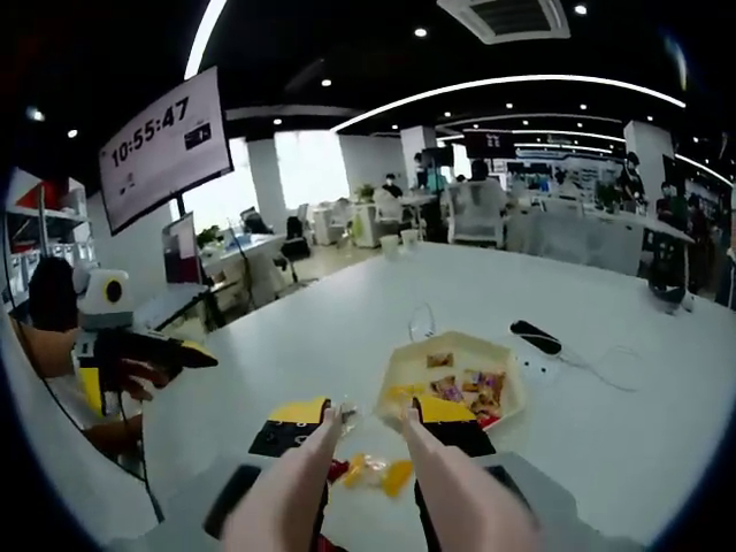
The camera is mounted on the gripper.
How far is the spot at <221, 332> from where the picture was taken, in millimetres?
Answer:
Roughly 536mm from the viewpoint.
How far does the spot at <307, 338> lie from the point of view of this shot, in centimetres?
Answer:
The camera is 55.2cm from the spot at <307, 338>.
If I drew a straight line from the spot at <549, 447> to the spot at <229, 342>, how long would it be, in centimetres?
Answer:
70.2cm
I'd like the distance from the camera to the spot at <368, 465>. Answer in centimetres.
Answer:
Around 26.8cm.
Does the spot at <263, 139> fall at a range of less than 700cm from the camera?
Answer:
yes
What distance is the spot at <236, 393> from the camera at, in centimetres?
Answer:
Around 36.8cm.
